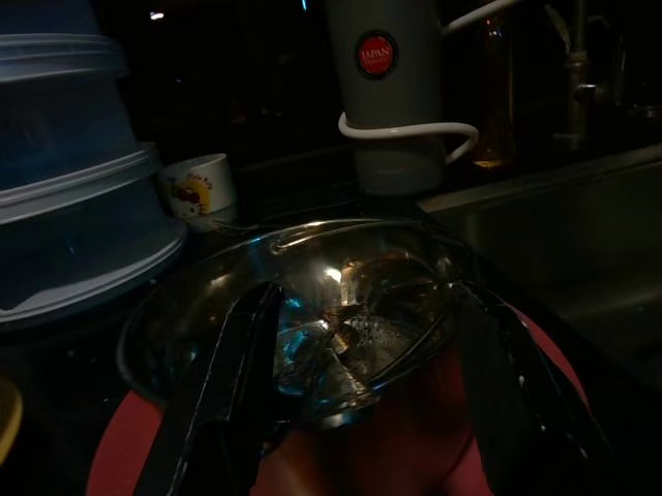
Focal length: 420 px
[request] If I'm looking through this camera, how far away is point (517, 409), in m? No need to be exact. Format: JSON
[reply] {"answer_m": 0.07}
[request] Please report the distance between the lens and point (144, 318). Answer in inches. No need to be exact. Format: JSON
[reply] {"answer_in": 7}
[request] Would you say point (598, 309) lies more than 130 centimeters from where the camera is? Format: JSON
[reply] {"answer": false}
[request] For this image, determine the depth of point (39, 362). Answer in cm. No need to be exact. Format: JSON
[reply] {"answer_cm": 32}
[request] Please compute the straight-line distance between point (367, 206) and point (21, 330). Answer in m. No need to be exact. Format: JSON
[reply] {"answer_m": 0.37}
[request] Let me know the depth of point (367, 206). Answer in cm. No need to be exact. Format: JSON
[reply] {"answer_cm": 50}
